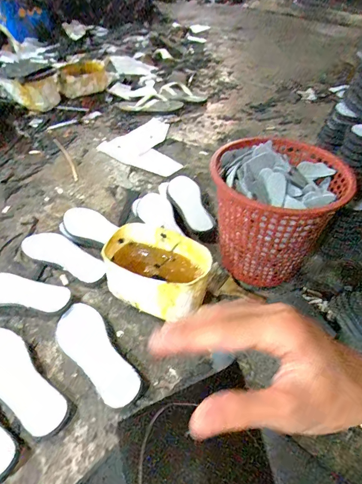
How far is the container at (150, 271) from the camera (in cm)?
66.7
